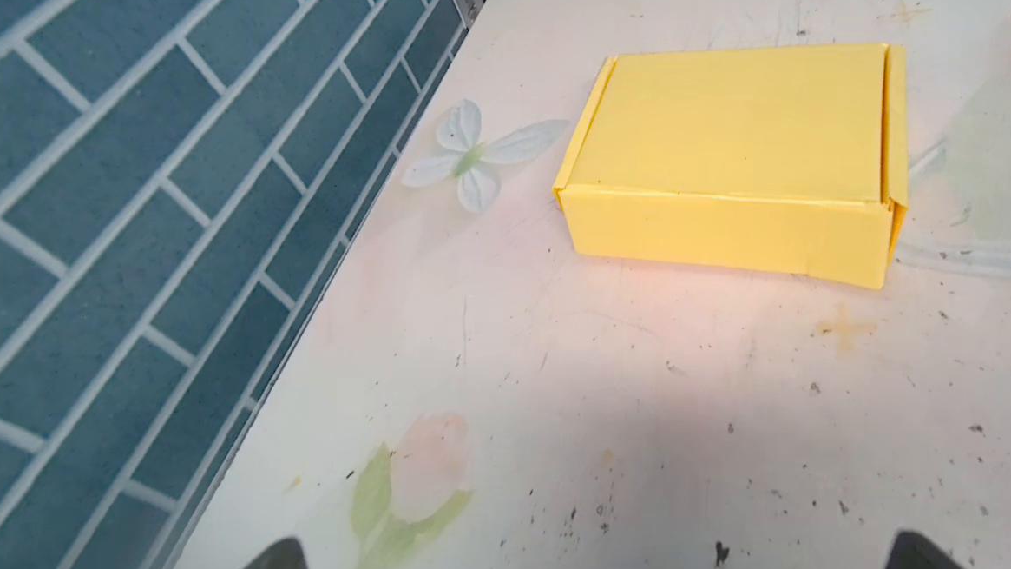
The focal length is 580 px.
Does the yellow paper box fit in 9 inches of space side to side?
Yes.
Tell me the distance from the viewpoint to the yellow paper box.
Roughly 10.6 inches.
